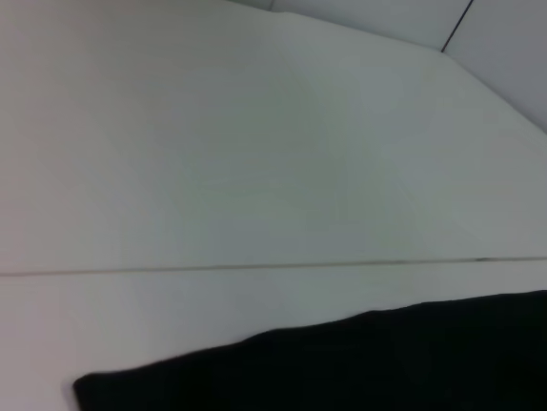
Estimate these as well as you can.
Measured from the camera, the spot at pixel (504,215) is 66.8 cm away.
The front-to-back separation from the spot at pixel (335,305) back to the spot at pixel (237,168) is 9.8 cm.
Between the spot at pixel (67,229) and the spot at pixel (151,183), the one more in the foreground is the spot at pixel (67,229).
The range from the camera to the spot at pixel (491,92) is 108.8 cm.
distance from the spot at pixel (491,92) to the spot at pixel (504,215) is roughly 49.3 cm
